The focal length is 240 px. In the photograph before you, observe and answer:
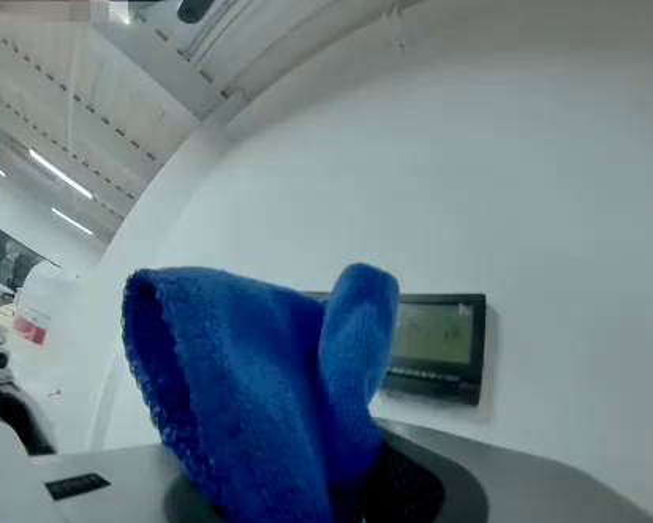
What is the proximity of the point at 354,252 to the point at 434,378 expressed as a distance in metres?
0.18

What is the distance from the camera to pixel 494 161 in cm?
23.4

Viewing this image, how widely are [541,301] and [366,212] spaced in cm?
23.5

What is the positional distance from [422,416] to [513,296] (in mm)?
111

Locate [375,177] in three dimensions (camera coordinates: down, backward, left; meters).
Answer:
(-0.128, -0.354, -0.073)

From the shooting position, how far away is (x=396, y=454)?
0.06m

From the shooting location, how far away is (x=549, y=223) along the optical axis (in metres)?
0.15

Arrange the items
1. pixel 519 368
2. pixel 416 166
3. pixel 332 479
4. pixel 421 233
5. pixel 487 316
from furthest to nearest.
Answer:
pixel 416 166 → pixel 421 233 → pixel 487 316 → pixel 519 368 → pixel 332 479

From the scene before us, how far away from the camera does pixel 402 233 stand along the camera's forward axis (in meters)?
0.26

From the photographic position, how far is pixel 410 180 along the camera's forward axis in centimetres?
30.6

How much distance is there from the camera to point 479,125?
28.6 centimetres

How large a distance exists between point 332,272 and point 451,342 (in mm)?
173

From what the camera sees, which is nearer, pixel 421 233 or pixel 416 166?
pixel 421 233

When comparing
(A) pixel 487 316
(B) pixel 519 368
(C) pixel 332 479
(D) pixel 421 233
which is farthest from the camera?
(D) pixel 421 233

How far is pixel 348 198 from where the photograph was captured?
363 millimetres

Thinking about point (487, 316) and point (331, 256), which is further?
point (331, 256)

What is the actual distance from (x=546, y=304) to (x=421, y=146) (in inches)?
11.41

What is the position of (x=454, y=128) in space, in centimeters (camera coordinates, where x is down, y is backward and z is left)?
(-20.3, -31.2, -18.5)

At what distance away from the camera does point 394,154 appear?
360 millimetres

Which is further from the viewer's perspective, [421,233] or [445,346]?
[421,233]

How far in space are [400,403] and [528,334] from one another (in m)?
0.10

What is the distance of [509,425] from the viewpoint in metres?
0.10

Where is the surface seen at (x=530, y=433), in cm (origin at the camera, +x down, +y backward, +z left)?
(9.6, -8.8, -11.9)
